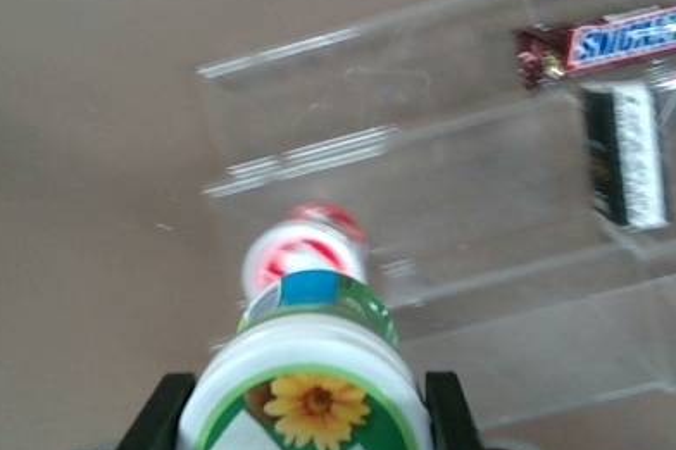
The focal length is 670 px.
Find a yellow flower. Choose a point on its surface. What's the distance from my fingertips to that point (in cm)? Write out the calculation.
Where the fingertips would meet: pixel (312, 396), depth ≈ 15.5 cm
Yellow flower: pixel (318, 407), depth ≈ 13.3 cm
Ahead = object depth − fingertip depth = 13.3 − 15.5 = -2.2 cm
Right of the fingertips ≈ 0.2 cm
Down from the fingertips ≈ -0.5 cm
Distance = √(ahead² + right² + down²) = √((-2.2)² + 0.2² + (-0.5)²) = 2.3 cm
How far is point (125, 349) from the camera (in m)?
0.520
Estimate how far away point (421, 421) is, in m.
0.134
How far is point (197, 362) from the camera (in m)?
0.517
